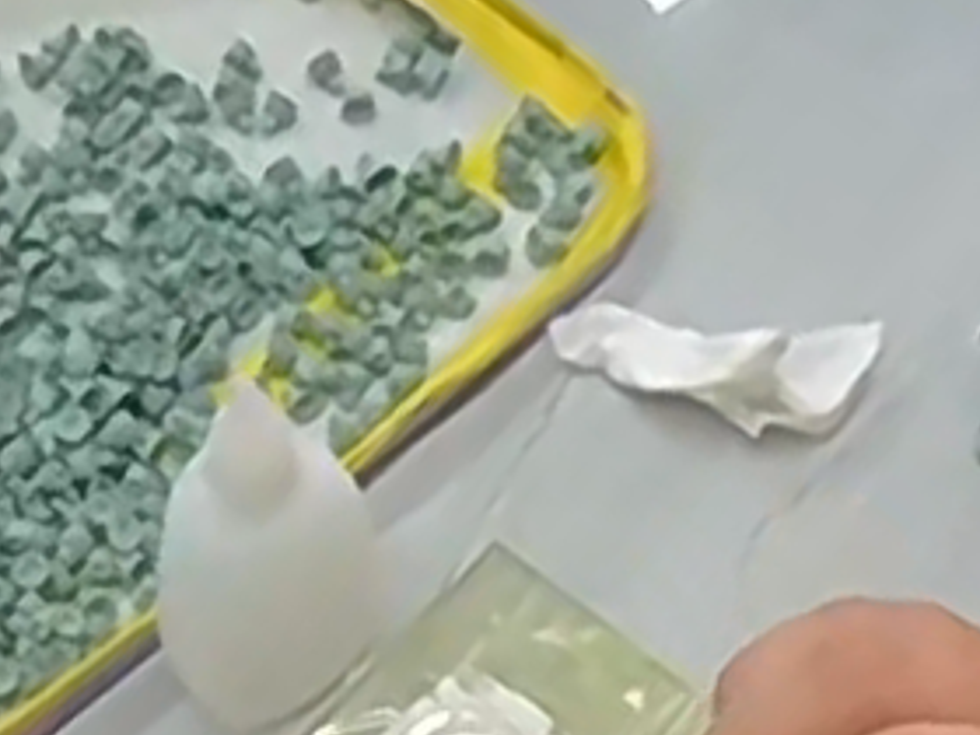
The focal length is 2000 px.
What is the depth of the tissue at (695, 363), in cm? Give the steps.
Edge pixels: (549, 338), (875, 363)
Physical size ≈ 7.1 cm
Apparent size = √((875 − 549)² + (363 − 338)²) = 327 px
Distance from the camera = focal length × physical size / apparent size = 2000 × 7.1 / 327 = 43.4 cm
